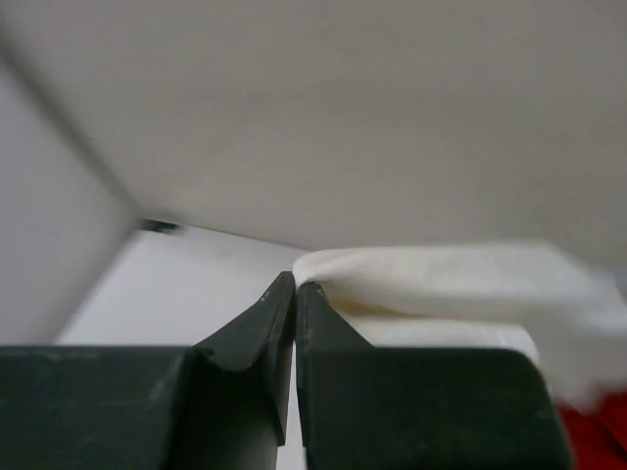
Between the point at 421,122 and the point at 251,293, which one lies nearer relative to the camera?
the point at 421,122

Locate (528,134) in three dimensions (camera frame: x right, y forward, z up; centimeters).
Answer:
(24.3, 43.0, 12.0)

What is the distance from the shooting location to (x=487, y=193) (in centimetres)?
51.1

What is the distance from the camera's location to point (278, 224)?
771 millimetres

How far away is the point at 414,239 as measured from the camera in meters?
0.641

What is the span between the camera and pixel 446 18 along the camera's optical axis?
38.0 centimetres

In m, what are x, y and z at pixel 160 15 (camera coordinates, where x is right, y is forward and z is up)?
(-0.206, 0.509, 0.303)

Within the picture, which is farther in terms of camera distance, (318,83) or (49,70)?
(49,70)

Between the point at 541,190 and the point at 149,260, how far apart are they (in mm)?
828

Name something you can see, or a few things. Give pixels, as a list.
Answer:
- cream cloth [441,284]

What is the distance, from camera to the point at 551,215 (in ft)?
1.629

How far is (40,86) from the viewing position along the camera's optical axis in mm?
682

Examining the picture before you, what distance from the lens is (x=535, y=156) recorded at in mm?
445

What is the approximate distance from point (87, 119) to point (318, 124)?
0.508m

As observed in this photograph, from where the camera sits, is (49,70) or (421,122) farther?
(49,70)

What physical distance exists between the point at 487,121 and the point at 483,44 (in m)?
0.088

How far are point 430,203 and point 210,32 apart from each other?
1.257 feet

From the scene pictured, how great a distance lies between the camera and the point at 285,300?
11.4cm
